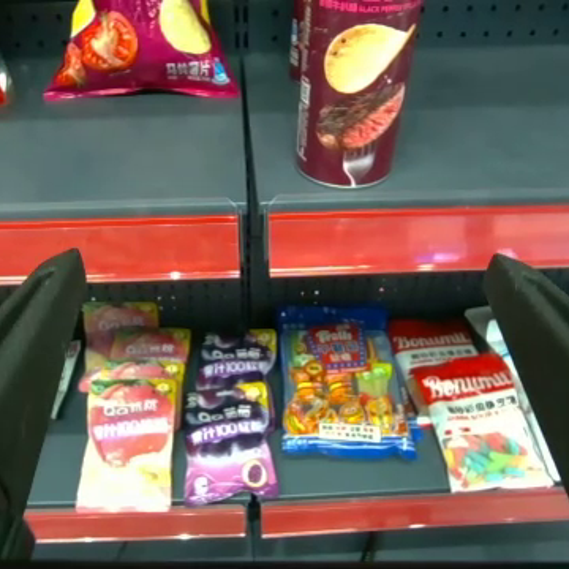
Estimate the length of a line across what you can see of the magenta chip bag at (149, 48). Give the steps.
Actual size ~ 13.4 cm
Edges: (66, 50), (221, 47)
Size in pixels = sqrt((221 - 66)**2 + (50 - 47)**2) = 155 px
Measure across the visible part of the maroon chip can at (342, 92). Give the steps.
Actual size ~ 6.1 cm
Edges: (301, 92), (404, 94)
Size in pixels = sqrt((404 - 301)**2 + (94 - 92)**2) = 103 px
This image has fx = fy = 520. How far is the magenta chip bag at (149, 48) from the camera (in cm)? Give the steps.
Distance = focal length * actual size / size in pixels = 520 * 13.4 / 155 = 45.0 cm
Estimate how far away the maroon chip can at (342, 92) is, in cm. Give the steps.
Distance = focal length * actual size / size in pixels = 520 * 6.1 / 103 = 30.8 cm
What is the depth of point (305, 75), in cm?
31.2
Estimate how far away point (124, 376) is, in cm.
68.1
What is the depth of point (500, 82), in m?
0.479
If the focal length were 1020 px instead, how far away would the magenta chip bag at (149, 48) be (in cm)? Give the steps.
Distance = focal length * actual size / size in pixels = 1020 * 13.4 / 155 = 88.2 cm
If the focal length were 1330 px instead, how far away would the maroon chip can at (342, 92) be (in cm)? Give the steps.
Distance = focal length * actual size / size in pixels = 1330 * 6.1 / 103 = 78.8 cm
